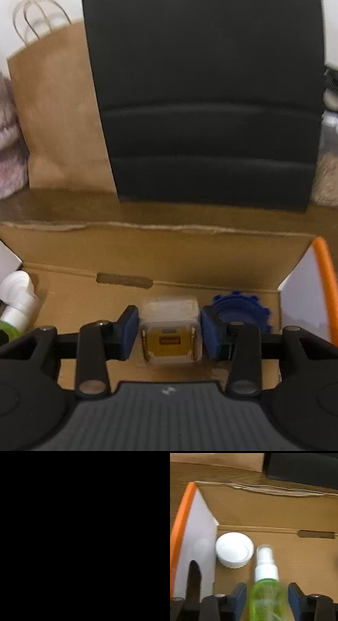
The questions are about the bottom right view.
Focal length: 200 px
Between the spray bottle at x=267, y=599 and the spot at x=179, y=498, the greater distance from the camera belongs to the spot at x=179, y=498.
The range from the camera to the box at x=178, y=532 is 14 centimeters.
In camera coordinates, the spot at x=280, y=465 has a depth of 33 centimeters.
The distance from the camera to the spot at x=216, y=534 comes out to 23 centimeters.
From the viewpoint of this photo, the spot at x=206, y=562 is 19 centimeters away.
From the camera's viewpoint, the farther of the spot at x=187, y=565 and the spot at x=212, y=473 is the spot at x=212, y=473.
